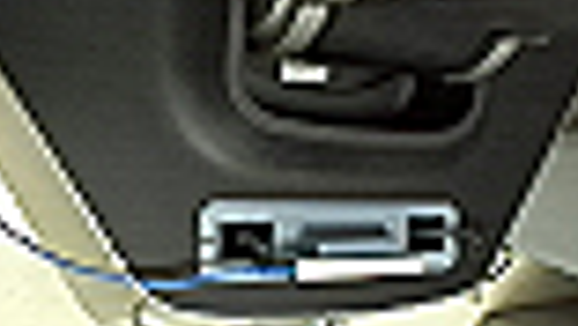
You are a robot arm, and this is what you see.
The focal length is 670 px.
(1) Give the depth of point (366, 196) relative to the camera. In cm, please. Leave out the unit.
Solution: 50.4
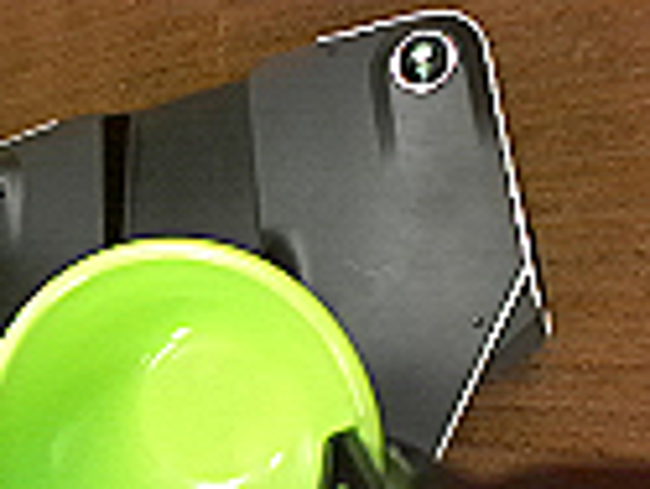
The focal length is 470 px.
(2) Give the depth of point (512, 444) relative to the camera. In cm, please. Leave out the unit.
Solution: 59.5
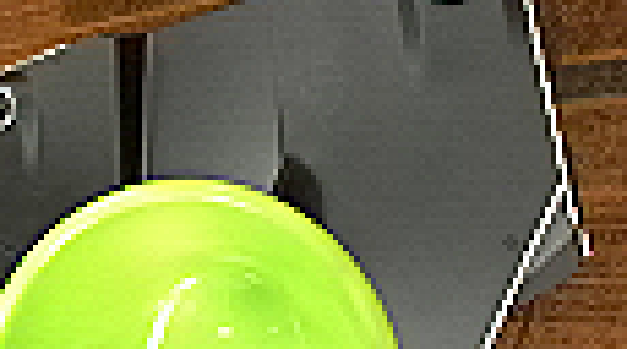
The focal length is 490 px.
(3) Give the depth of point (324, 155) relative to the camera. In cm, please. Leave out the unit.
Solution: 44.3
